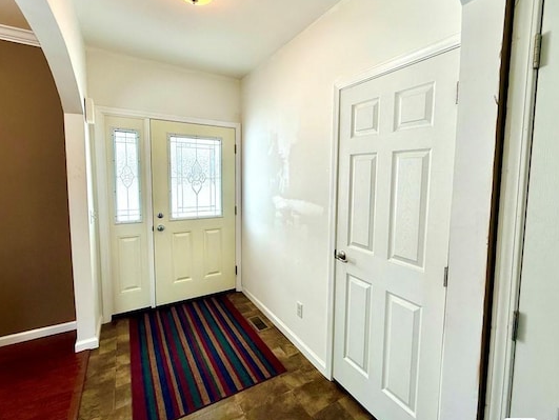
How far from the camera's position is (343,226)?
1.71 metres

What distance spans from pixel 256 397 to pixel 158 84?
9.10 feet

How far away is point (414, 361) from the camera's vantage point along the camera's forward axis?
136 cm

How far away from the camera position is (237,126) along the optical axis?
3138 mm

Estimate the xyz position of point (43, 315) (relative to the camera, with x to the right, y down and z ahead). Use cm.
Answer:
(-198, 88, 256)

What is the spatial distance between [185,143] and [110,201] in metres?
0.89

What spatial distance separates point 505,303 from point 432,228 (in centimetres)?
43

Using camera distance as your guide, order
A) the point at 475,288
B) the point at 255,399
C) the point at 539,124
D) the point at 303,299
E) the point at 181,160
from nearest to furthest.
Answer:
the point at 539,124 → the point at 475,288 → the point at 255,399 → the point at 303,299 → the point at 181,160

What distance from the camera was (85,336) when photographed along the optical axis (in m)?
2.36

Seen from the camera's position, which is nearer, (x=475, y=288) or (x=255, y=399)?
(x=475, y=288)

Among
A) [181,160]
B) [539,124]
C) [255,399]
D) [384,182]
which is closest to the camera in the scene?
[539,124]

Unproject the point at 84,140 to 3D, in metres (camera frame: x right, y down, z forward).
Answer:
(-1.44, -0.53, 2.18)

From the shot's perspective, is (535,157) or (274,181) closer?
(535,157)

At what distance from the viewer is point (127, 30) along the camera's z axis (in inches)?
83.3

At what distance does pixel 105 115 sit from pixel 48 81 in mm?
424

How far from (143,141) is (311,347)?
2384 mm

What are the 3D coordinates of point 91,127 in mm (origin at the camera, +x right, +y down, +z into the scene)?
(-1604, -715, 2500)

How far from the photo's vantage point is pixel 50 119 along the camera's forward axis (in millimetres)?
2398

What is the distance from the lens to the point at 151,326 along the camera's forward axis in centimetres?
270

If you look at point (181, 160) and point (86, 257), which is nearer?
point (86, 257)

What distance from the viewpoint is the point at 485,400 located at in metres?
0.91

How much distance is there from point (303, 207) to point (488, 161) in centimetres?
140

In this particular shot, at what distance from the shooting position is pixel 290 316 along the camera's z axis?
2411 mm
